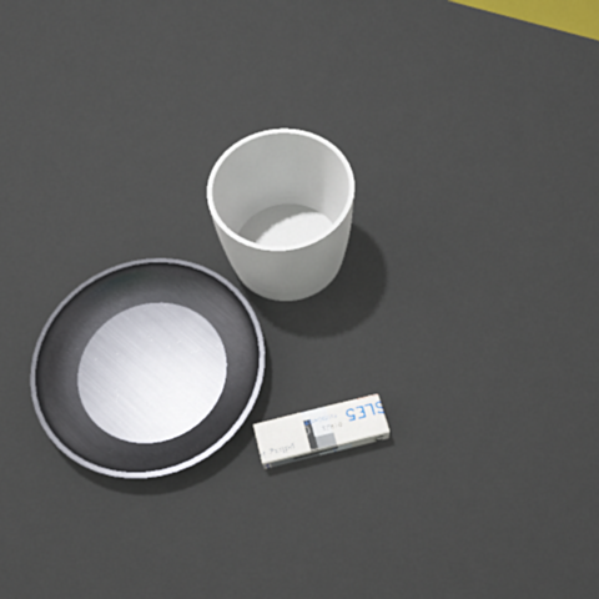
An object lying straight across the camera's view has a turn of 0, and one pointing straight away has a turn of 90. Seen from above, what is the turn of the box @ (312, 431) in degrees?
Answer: 14 degrees
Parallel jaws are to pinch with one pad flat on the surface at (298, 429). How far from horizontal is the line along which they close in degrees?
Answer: 90 degrees
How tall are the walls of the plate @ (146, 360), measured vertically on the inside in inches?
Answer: 0.7 in
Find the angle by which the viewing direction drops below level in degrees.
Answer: 63 degrees
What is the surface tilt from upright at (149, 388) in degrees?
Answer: 90 degrees
